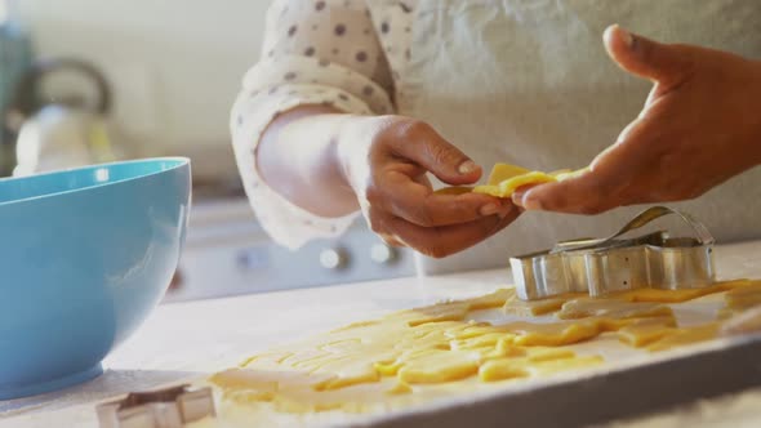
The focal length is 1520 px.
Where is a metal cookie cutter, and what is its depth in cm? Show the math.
Location: (618, 261)
Edges: (515, 276), (711, 248)
Span in pixels = √((711 - 515)² + (276 - 248)²) = 198 px
True span ≈ 10.1 cm
Distance = focal length × true span / span in pixels = 1520 × 10.1 / 198 = 77.5 cm
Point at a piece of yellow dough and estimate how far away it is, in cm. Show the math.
Location: (512, 181)
Edges: (436, 192), (588, 169)
Span in pixels = √((588 - 436)² + (192 - 169)²) = 154 px
True span ≈ 7.9 cm
Distance = focal length × true span / span in pixels = 1520 × 7.9 / 154 = 78.0 cm
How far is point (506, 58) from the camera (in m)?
1.006
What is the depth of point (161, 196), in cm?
77.6
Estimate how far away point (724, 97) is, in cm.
73.4
